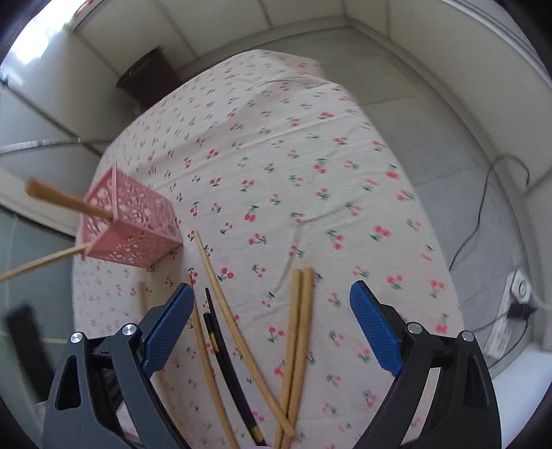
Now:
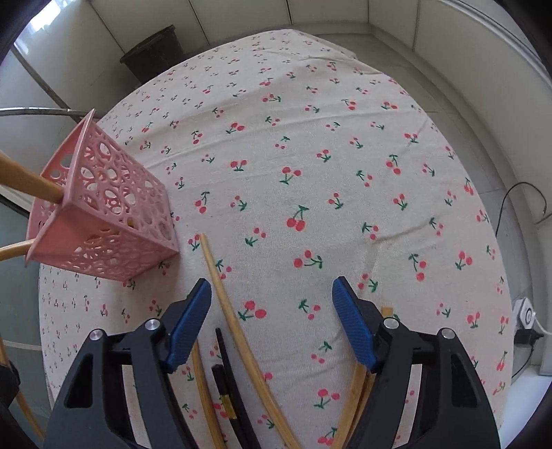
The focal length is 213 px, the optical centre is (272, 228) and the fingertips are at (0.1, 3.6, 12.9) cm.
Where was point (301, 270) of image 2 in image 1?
[253, 246]
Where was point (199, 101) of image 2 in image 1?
[187, 133]
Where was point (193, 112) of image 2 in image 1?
[183, 143]
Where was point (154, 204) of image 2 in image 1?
[163, 214]
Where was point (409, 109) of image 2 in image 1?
[344, 114]
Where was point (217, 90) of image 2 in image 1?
[199, 122]
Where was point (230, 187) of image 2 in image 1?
[211, 197]
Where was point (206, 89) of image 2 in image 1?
[191, 122]
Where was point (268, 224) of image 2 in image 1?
[233, 219]
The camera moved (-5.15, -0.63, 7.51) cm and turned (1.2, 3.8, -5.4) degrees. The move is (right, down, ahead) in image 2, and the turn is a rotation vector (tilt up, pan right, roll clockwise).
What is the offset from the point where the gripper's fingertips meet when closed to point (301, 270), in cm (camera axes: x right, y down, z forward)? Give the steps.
Match in image 1: (253, 246)
Lens distortion: small
Corrected for the turn = (253, 246) rotated by (-1.2, -3.8, 5.4) degrees = (237, 248)
Shift in x = 237 - 301 = -64 px
Pixels from centre = 237 - 272 = -35 px
Depth = (focal length * move right - pixels from centre * move ahead) / shift = (213 * (-5.15) - (-35) * 7.51) / (-64) = (-1096.95 - (-262.85)) / (-64) = -834.1 / (-64) = 13.0 cm
Right of the camera = (x - centre x) * depth / focal length = (301 - 272) * 13.0 / 213 = 1.8 cm
Down from the camera = (y - centre y) * depth / focal length = (270 - 228) * 13.0 / 213 = 2.6 cm
From the fingertips = (right, down, depth) - fingertips = (1.8, 2.6, 13.0) - (0.1, 3.6, 12.9) = (1.7, -1.0, 0.1) cm
Between the fingers? yes
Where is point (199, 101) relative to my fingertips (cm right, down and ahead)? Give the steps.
Match in image 1: (187, 133)
Lens distortion: too large to triangulate
Depth: about 20.2 cm
Right of the camera: about -8.4 cm
Down from the camera: about -14.5 cm
From the fingertips = (right, down, depth) - fingertips = (-8.4, -14.5, 20.2) - (0.1, 3.6, 12.9) = (-8.5, -18.1, 7.3) cm
Between the fingers? no
